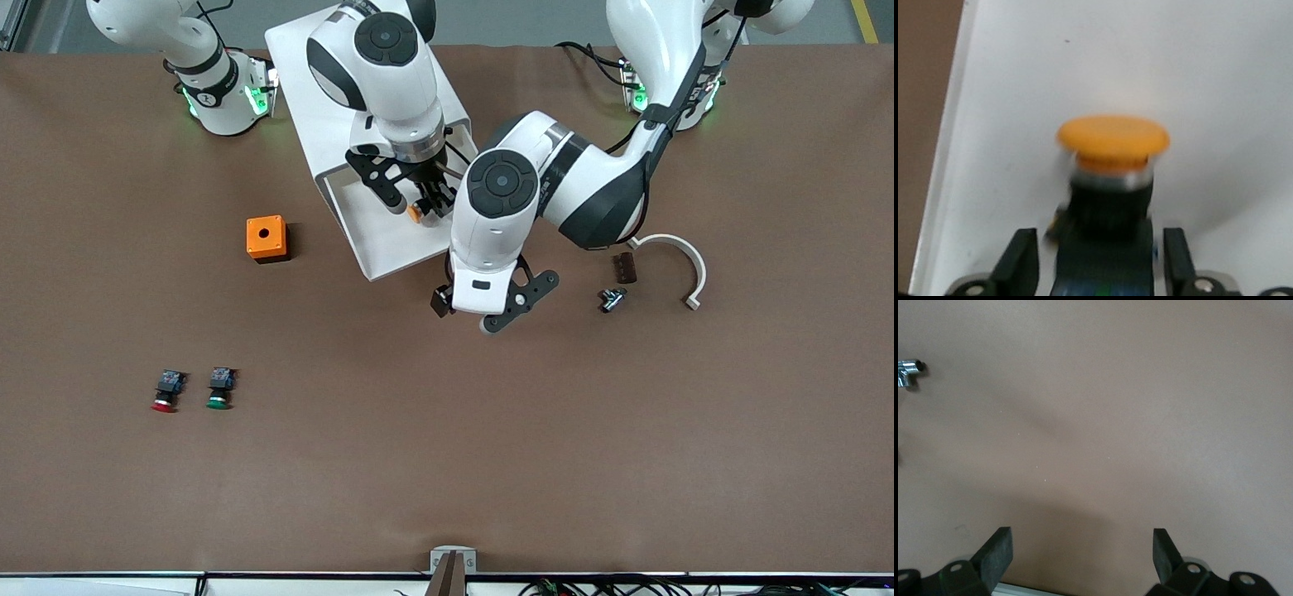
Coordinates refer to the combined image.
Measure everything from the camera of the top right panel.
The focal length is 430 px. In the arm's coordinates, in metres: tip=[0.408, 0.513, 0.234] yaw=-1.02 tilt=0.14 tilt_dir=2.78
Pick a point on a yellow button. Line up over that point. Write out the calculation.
Yellow button: pixel (1112, 158)
Spot straight below the gripper: (1099, 249)
Error right in the image ≈ 0.006 m
Error up in the image ≈ 0.037 m
Image right, in the arm's axes = (cos(yaw), sin(yaw)) = (cos(-1.02), sin(-1.02)) = (0.523, -0.852)
Image up, in the arm's axes = (-sin(yaw), cos(yaw)) = (0.852, 0.523)
Move = error right × image right + error up × image up = 0.006 × (0.523, -0.852) + 0.037 × (0.852, 0.523) = (0.035, 0.014) m
New position = tip + move = (0.408, 0.513) + (0.035, 0.014) = (0.443, 0.527) m
Length of the move = √(0.035² + 0.014²) = 0.038 m
Lined up before the move (within 0.02 m)? 0.038 ≥ 0.02, so no
